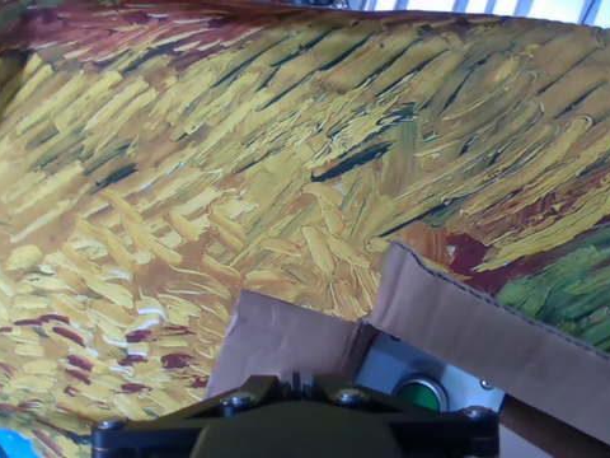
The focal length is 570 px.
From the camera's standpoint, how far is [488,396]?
0.969 feet

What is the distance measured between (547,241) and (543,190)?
0.032m

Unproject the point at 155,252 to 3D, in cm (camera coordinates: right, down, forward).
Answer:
(-11.8, 1.9, 45.4)

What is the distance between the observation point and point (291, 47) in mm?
421

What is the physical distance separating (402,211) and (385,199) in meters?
0.014

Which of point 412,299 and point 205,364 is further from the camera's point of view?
point 205,364

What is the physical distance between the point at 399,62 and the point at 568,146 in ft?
0.404

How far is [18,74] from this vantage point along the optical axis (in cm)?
49.8

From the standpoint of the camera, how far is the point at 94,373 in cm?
46.8

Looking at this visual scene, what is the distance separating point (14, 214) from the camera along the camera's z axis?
49.8 centimetres

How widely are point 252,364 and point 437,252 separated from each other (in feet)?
0.589

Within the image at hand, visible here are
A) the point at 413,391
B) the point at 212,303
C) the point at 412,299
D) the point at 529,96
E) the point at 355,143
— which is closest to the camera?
the point at 412,299

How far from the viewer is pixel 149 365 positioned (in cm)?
45.3

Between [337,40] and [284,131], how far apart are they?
7.5 centimetres

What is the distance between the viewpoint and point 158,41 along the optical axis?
0.457 meters

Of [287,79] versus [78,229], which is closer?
[287,79]

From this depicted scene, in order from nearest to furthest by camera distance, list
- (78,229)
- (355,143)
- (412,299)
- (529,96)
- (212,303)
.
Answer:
1. (412,299)
2. (529,96)
3. (355,143)
4. (212,303)
5. (78,229)

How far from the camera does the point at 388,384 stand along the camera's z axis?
0.315 metres

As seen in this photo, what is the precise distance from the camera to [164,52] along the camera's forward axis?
45.5 centimetres

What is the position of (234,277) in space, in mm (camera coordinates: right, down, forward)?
(-53, 37, 432)

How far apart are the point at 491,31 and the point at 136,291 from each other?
12.73 inches

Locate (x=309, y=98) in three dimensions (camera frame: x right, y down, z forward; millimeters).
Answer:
(3, -95, 416)

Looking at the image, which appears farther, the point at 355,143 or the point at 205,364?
the point at 205,364
